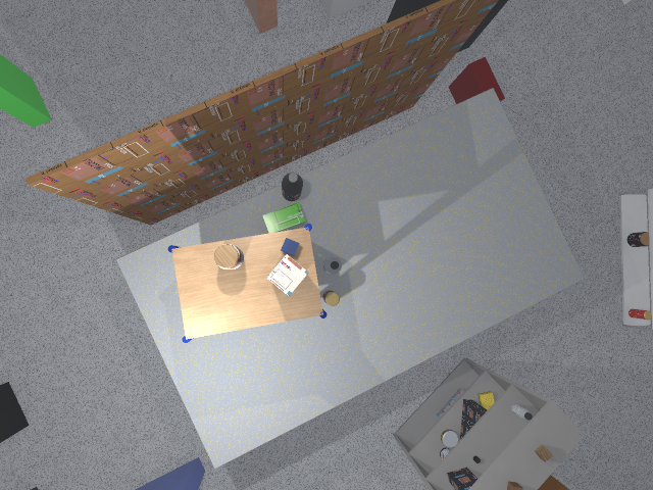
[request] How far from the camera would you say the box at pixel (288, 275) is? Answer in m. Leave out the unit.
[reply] 1.13
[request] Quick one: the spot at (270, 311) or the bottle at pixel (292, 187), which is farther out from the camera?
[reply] bottle at pixel (292, 187)
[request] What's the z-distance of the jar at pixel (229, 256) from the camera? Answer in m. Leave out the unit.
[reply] 1.16
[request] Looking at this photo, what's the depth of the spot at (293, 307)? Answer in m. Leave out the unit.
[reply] 1.32
